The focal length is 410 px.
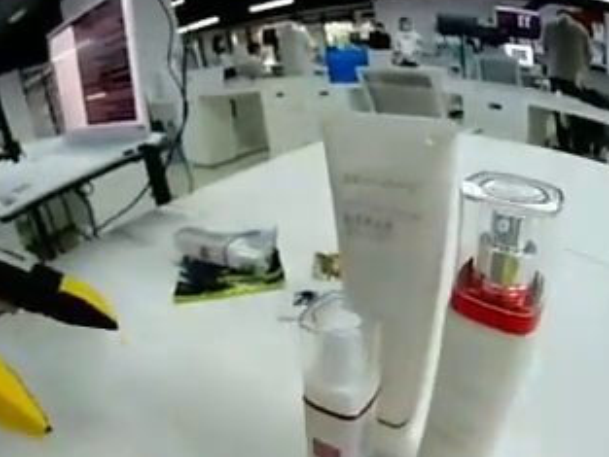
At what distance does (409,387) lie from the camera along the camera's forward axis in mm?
196

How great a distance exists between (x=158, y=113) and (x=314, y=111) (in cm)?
230.9

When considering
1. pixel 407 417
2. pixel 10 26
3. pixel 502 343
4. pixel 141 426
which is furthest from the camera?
pixel 10 26

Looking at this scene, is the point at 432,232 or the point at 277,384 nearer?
the point at 432,232

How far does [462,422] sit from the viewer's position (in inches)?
6.45

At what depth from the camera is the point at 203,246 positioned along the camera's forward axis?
453mm

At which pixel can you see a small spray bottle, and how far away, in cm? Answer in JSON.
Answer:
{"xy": [337, 403], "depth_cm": 15.4}

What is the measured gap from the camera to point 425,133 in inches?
5.91

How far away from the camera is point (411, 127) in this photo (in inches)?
5.99

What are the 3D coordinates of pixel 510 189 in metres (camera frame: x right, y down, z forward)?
(0.078, -0.018, 0.142)

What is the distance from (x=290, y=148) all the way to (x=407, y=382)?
295.2cm

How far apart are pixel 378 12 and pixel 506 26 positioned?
5.845 ft

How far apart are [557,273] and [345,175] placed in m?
0.352

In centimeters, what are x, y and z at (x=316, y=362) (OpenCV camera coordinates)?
(0.5, 5.2, 15.6)

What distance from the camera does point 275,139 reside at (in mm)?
3131

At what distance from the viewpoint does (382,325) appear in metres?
0.187

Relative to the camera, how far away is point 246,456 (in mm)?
225

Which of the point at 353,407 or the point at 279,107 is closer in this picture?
the point at 353,407

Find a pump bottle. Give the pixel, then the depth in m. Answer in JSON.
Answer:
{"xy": [483, 343], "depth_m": 0.147}

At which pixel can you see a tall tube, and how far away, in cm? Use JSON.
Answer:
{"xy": [392, 263], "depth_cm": 17.5}
